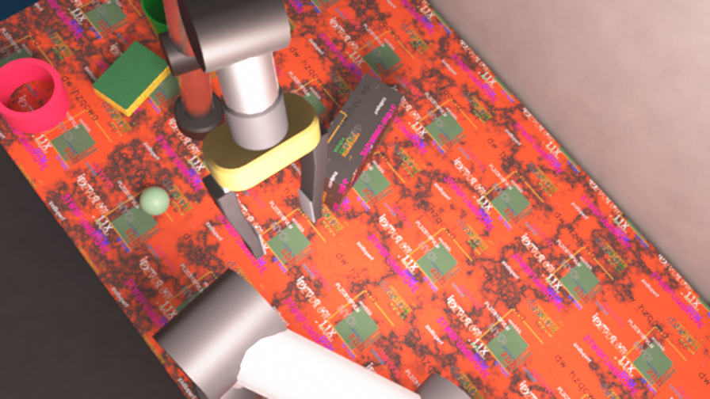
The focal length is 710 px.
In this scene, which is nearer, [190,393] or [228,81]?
[228,81]

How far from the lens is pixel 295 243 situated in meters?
1.01

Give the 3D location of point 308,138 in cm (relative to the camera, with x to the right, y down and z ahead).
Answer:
(-3.7, -4.9, 56.9)

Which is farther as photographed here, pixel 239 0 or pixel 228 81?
pixel 228 81

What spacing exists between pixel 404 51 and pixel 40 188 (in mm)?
582

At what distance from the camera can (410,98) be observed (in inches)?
43.80

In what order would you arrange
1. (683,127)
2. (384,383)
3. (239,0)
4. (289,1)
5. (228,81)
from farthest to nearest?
(289,1) → (683,127) → (384,383) → (228,81) → (239,0)

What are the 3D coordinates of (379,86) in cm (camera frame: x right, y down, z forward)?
(3.4, -15.9, 100.0)

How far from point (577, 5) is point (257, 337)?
0.60 meters

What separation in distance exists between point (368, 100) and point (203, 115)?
0.23 meters

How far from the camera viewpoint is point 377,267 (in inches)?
39.86

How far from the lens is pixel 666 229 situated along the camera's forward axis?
1055mm

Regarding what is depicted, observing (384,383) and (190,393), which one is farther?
(190,393)

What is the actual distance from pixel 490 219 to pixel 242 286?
0.48 metres

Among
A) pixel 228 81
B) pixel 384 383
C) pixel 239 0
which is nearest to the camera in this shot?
pixel 239 0

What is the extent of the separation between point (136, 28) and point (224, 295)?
22.47 inches

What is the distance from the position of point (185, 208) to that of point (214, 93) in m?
0.17

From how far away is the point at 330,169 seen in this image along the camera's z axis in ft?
3.11

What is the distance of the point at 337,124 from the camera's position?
97.1cm

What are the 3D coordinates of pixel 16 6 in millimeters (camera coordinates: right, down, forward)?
(-651, -371, 1366)

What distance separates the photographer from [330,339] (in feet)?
3.18

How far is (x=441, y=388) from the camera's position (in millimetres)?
743

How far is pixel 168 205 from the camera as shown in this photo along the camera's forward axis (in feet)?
3.22
